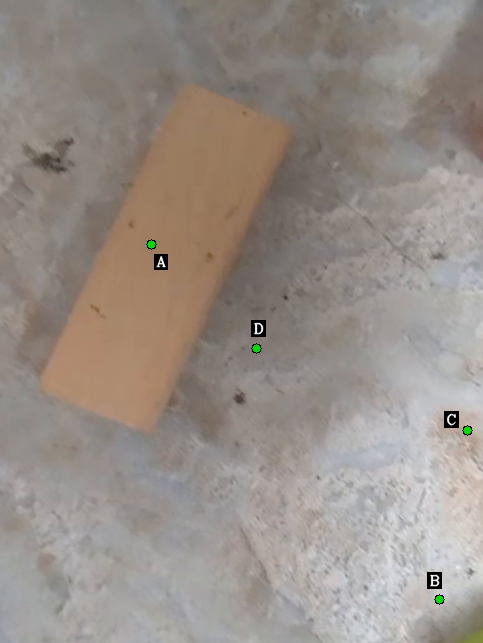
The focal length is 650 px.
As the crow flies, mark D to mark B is 7.5 cm.
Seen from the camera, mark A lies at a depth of 14.8 cm.
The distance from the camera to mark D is 16.0 cm.
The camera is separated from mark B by 15.3 cm.
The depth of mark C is 15.8 cm.
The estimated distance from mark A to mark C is 8.4 cm.
